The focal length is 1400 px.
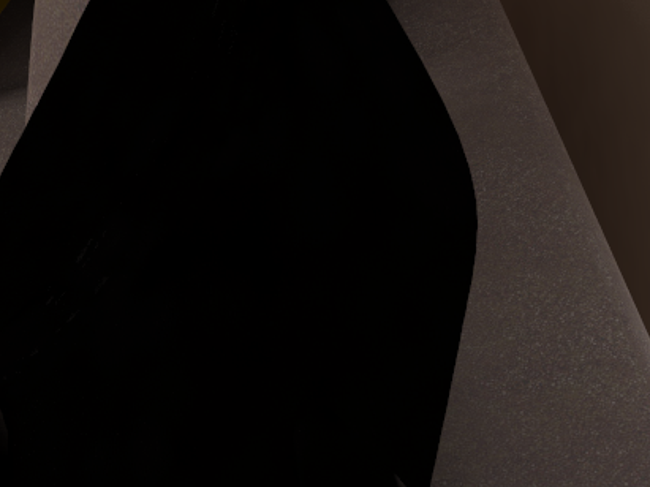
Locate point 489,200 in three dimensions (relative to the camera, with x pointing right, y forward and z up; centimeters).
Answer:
(12, 106, 3)

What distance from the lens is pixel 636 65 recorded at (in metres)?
1.54

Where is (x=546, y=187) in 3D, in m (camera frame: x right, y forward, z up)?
(0.17, 1.07, 0.04)

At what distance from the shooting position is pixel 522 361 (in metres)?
0.94

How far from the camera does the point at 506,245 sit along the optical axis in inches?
40.3

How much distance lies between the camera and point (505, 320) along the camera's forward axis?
0.97m

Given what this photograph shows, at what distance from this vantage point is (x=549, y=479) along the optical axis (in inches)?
34.3

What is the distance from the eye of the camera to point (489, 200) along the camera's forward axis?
1057 mm

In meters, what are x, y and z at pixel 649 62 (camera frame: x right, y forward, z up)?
(0.35, 1.50, 0.19)

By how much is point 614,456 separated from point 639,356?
91 millimetres

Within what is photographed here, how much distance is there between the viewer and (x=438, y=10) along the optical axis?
1.23 metres

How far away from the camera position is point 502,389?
925 millimetres

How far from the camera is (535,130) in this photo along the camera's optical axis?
1117mm
